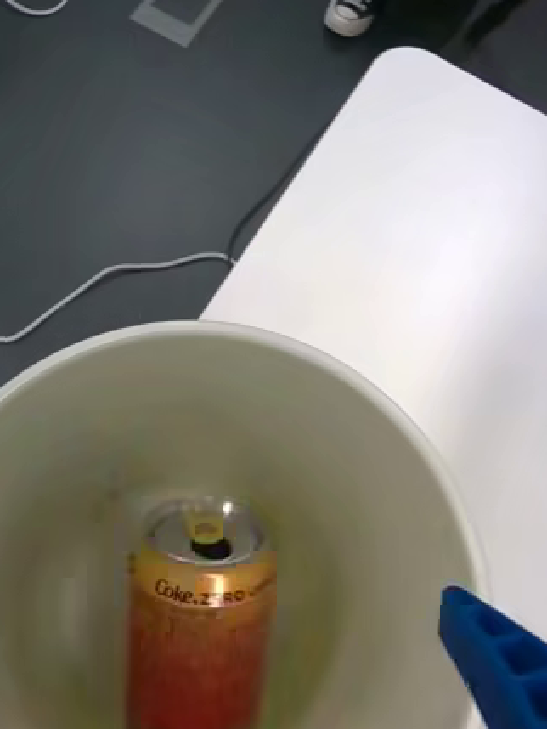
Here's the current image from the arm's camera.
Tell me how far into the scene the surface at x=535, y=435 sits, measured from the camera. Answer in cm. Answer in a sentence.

In this image, the depth of the surface at x=535, y=435 is roughly 53.9 cm.

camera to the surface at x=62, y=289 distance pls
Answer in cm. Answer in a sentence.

The surface at x=62, y=289 sits 131.7 cm from the camera.

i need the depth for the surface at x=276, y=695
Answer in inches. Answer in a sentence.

Measured from the camera, the surface at x=276, y=695 is 13.6 in away.

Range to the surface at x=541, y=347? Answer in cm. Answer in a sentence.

The estimated depth of the surface at x=541, y=347 from the camera is 57.0 cm.

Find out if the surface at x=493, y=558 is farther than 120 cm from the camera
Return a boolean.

false

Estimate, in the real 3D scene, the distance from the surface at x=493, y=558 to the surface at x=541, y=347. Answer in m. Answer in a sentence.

The real-world distance between the surface at x=493, y=558 and the surface at x=541, y=347 is approximately 0.183 m.

